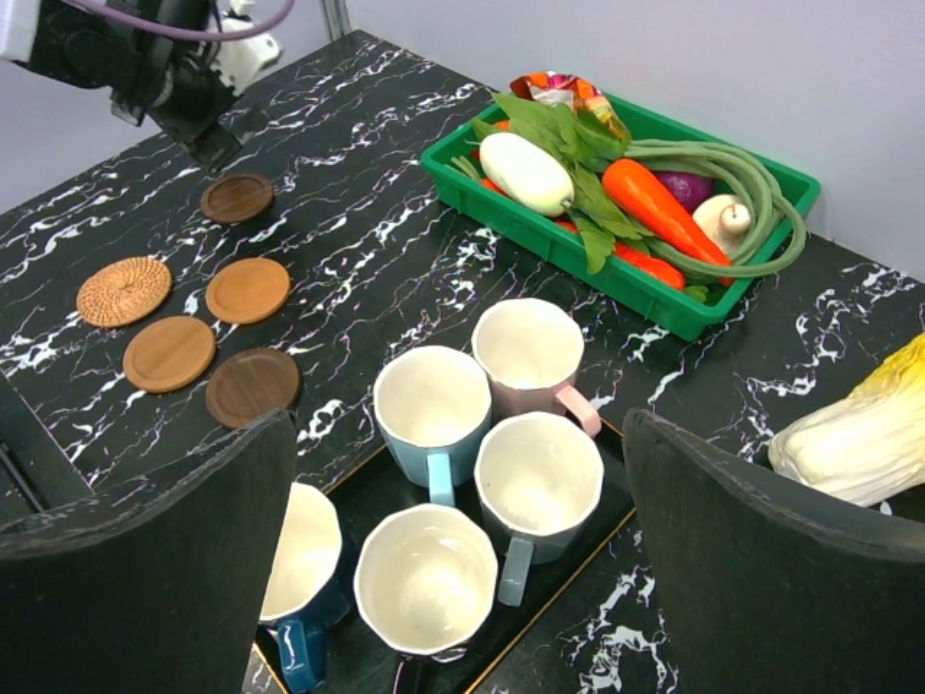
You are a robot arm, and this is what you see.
Annotating this image, I draw a line starting at the gripper and ending at the pink cup at pixel (528, 343). Does it head right or left?
Answer: right
From the wrist camera's view, if the gripper slides right, is it moving toward or away from the pink cup at pixel (528, 343)?
Answer: toward
